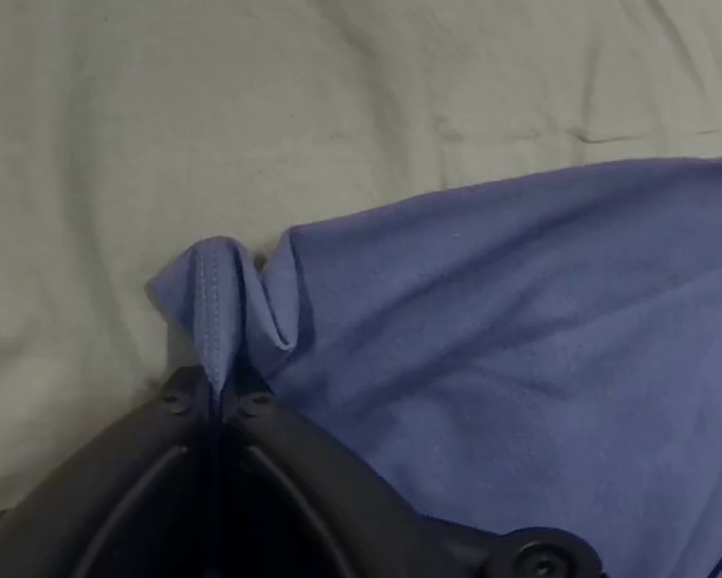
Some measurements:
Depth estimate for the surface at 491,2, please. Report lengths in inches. In camera coordinates, the surface at 491,2 has a depth of 6.4 inches.
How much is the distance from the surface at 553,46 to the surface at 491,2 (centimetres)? distance from the surface at 553,46 to the surface at 491,2 is roughly 3.1 centimetres
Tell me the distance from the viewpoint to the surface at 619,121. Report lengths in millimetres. From the lens, the surface at 619,121 is about 176 millimetres away.
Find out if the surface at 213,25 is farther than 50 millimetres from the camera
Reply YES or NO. YES
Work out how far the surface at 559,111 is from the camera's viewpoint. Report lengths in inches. The camera is separated from the surface at 559,111 by 6.4 inches.
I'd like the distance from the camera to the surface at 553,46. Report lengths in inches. The surface at 553,46 sits 6.7 inches from the camera.
